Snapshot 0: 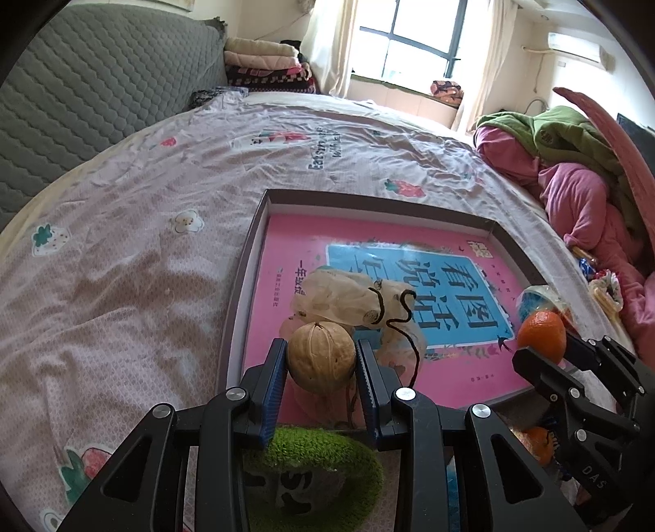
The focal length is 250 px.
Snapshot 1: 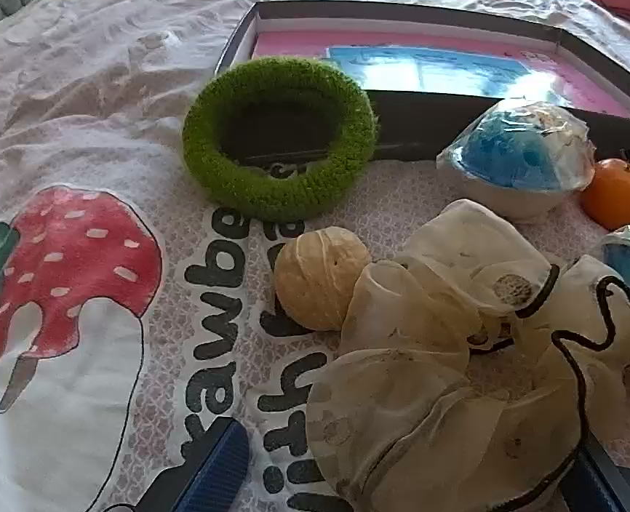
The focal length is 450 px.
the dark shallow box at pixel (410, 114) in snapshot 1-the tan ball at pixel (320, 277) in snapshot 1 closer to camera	the tan ball
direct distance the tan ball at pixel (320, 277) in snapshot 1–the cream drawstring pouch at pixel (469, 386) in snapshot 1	57 mm
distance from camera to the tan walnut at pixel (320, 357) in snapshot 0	103 mm
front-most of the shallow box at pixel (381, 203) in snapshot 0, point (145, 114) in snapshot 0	the shallow box at pixel (381, 203) in snapshot 0
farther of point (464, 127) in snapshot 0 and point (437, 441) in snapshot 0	point (464, 127) in snapshot 0
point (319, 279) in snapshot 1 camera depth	135 mm
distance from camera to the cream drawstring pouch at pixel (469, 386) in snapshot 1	94 mm
